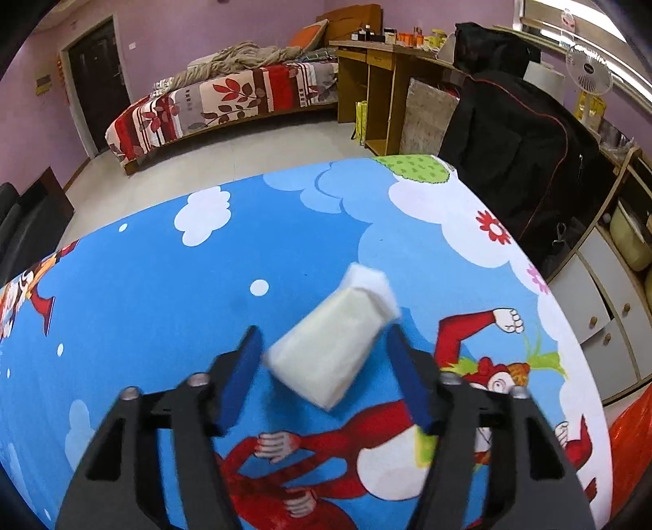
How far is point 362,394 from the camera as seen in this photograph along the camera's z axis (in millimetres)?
118

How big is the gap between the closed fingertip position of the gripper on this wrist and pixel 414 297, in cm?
6.3

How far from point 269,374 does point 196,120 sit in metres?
1.977

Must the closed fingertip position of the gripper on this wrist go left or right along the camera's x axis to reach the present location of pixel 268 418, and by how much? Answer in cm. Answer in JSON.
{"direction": "left", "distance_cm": 2.9}

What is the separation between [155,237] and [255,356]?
16.9 centimetres

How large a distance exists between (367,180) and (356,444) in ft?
0.707

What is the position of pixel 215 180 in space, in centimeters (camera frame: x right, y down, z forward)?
(-65.6, -52.5, 134.2)

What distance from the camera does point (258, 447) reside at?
0.100 m

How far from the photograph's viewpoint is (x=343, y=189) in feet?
0.725

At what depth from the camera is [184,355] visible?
5.12 inches

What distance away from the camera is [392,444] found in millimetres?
100

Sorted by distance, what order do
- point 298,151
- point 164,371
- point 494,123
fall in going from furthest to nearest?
point 298,151
point 494,123
point 164,371

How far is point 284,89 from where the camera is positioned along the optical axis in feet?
4.895

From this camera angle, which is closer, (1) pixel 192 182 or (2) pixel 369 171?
(2) pixel 369 171

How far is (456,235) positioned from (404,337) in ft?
0.408

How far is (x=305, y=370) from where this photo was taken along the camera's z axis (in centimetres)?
10.3

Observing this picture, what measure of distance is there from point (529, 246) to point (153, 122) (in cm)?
224.7

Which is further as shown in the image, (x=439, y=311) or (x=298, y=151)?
(x=298, y=151)

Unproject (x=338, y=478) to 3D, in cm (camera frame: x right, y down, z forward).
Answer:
(0.7, 10.2, 9.0)

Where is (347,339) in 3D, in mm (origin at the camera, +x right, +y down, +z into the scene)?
(10, 31, 106)

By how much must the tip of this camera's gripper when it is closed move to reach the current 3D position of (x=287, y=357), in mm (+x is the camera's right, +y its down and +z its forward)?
(-16, 4, -26)

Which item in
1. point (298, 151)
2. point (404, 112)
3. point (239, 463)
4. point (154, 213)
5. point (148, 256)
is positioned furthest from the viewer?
point (298, 151)

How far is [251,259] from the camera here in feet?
0.572

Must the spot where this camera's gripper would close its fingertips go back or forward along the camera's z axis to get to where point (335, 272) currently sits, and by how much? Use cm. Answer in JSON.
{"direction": "forward", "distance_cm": 3.5}

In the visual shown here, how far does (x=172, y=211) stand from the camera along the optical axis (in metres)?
0.215

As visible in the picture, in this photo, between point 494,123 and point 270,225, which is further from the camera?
point 494,123

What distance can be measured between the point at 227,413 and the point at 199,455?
24 mm
